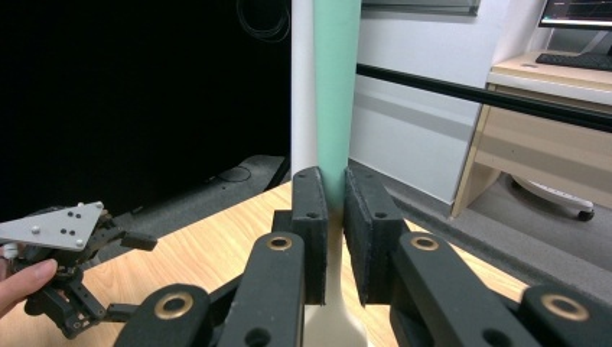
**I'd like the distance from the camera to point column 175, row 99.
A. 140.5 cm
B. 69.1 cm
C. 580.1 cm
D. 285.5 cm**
A

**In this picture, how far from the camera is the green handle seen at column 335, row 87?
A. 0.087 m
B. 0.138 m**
A

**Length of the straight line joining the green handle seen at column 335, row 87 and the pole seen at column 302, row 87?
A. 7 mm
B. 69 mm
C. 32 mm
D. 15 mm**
B

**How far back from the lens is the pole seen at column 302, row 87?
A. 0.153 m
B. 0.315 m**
A

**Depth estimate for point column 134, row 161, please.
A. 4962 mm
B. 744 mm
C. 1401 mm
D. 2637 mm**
C

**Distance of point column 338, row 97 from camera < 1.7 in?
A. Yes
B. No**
B

